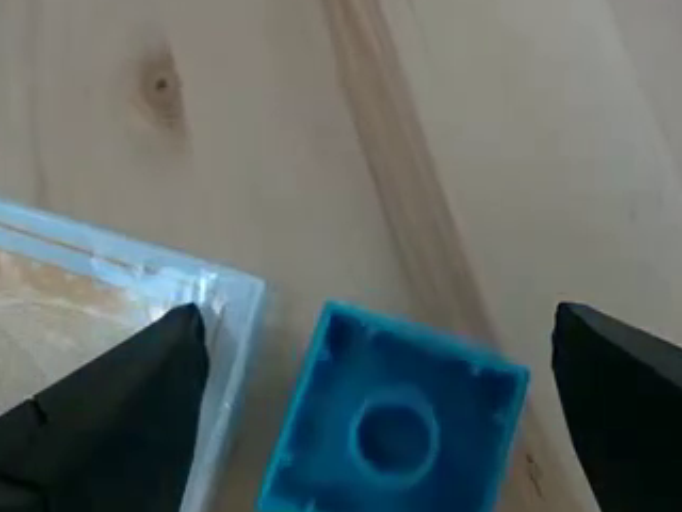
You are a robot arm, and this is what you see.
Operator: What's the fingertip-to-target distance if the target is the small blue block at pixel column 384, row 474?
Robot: 1.9 centimeters.
